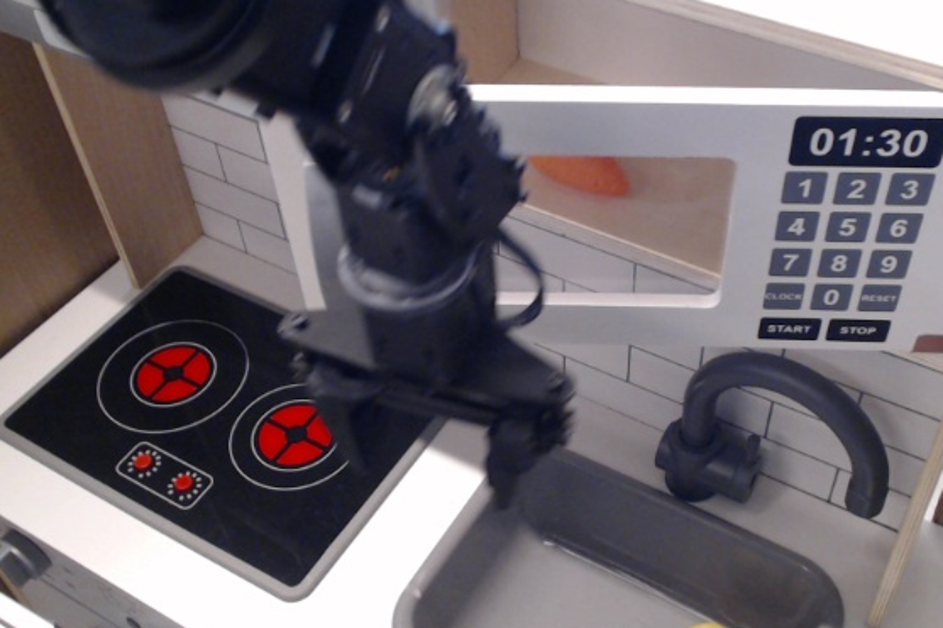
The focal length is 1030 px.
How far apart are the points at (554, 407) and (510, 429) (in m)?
0.019
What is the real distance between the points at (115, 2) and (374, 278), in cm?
14.8
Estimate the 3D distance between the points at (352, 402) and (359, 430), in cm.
1.8
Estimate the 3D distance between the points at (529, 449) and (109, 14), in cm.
21.2
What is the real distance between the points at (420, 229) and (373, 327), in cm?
5.3
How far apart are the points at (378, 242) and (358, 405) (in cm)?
10.4
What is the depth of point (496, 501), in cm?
37.4
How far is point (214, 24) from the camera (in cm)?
17.6
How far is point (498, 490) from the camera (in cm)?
36.6
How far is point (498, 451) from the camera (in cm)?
34.5
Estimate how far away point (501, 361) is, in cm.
34.1
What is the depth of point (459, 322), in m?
0.330
